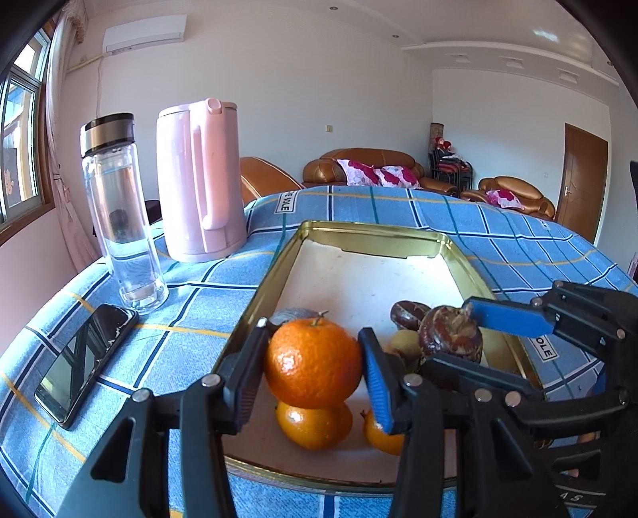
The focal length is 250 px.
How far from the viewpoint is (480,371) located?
3.04 inches

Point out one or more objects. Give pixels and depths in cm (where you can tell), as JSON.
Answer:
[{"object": "black phone", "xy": [85, 358]}, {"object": "pink kettle", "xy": [199, 179], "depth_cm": 25.4}, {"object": "blue checked tablecloth", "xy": [191, 311], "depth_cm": 22.8}, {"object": "gold tray", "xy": [370, 232], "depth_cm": 30.8}, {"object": "orange mandarin", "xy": [313, 363], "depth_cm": 8.9}, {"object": "clear glass bottle", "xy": [121, 215]}]

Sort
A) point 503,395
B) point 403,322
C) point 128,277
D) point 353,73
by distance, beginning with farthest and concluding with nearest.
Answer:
point 353,73 > point 128,277 > point 403,322 > point 503,395

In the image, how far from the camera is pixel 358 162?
7.959 feet

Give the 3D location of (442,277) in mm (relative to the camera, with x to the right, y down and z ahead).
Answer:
(162, 7, 273)

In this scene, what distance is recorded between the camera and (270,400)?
0.143m

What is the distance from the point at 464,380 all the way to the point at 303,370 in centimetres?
6.9

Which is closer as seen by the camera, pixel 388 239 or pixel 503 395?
pixel 503 395

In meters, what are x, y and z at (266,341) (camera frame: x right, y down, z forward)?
(-0.021, 0.032, 0.108)

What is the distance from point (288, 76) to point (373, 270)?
8.991 feet

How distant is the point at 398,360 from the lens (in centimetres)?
9.1

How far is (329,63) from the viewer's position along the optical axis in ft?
6.982

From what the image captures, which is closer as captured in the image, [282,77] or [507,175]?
[282,77]

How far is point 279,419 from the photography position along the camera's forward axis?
111 mm

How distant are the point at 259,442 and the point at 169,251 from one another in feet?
1.049

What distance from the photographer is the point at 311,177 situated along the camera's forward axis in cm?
252.1

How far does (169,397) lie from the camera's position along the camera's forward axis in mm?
68

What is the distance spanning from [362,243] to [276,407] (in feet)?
0.804
